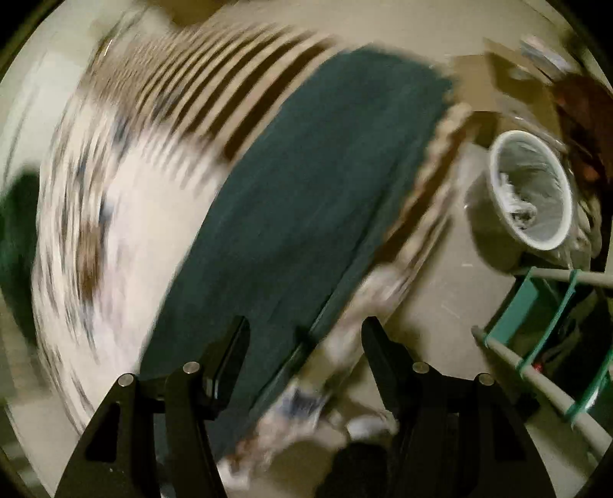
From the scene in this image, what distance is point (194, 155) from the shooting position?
0.812 feet

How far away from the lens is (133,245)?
27.0 cm

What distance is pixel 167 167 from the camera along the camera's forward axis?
25.5cm

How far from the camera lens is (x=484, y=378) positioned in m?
0.06

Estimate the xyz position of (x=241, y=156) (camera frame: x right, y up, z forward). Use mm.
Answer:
(-73, 117, 242)

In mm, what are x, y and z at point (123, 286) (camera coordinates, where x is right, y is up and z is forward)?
(-274, -39, 278)

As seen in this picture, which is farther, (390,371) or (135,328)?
(135,328)

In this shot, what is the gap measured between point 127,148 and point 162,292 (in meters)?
0.26

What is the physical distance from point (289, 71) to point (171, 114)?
0.18 m

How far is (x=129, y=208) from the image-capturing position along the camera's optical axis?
0.27 m

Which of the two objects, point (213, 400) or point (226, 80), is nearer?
point (213, 400)

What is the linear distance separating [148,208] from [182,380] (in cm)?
28.3

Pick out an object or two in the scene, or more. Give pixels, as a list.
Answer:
- green-and-grey rack (548, 333)
- lined wastebasket (530, 191)

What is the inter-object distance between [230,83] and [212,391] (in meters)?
0.32

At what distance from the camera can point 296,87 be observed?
222 mm

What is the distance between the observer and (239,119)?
0.772 feet

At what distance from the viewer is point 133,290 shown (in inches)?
10.78

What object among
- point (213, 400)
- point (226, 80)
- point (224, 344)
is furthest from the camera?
point (226, 80)
